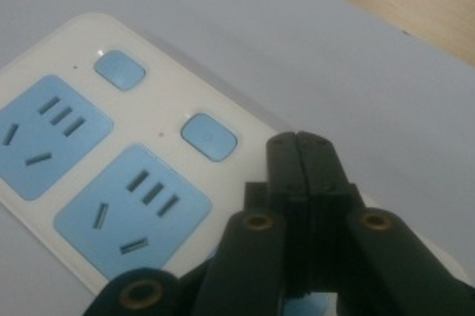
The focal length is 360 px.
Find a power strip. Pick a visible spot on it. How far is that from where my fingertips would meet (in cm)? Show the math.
Where the fingertips would meet: at (292, 159), depth ~ 11.2 cm
Power strip: at (77, 146), depth ~ 11.6 cm
Forward = object depth - fingertip depth = 11.6 - 11.2 = 0.4 cm
Right of the fingertips ~ -6.8 cm
Down from the fingertips ~ -0.4 cm
Total distance = sqrt(forward**2 + right**2 + down**2) = sqrt(0.4**2 + (-6.8)**2 + (-0.4)**2) = 6.8 cm
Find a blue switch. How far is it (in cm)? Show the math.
Pixel: (208, 137)
Edge pixels: (187, 121), (230, 153)
Span in the image = sqrt((230 - 187)**2 + (153 - 121)**2) = 54 px
Real span ~ 1.8 cm
Distance from the camera = focal length * real span / span in the image = 360 * 1.8 / 54 = 12.0 cm
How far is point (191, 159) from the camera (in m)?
0.12
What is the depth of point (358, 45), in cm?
17.9
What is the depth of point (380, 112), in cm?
16.3
